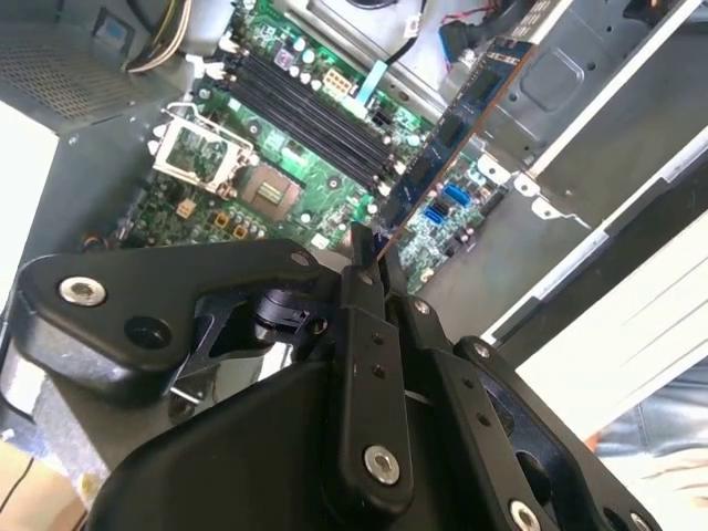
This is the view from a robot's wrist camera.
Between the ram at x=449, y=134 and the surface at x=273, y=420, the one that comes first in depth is the surface at x=273, y=420.
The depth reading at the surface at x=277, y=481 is 6.1 centimeters.
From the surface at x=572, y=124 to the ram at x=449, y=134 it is 9.0 centimeters.
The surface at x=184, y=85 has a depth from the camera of 33.8 centimeters.
